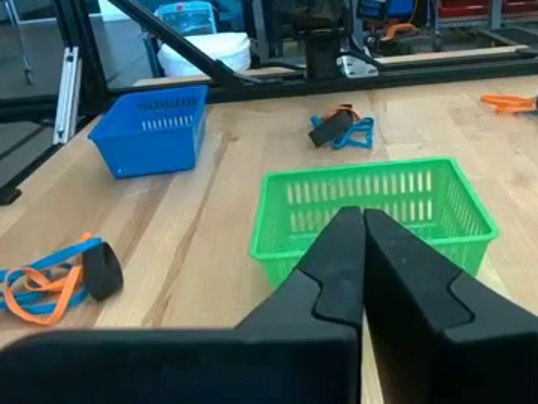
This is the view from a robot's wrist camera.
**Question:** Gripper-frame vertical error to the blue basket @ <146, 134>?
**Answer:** 11.2 centimeters down

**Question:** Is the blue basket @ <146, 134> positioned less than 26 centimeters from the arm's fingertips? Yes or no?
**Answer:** no

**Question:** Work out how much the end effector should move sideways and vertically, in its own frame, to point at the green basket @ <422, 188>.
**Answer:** 7.0 centimeters right; 11.4 centimeters down

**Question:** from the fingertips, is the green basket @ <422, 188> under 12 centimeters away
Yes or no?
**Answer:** no

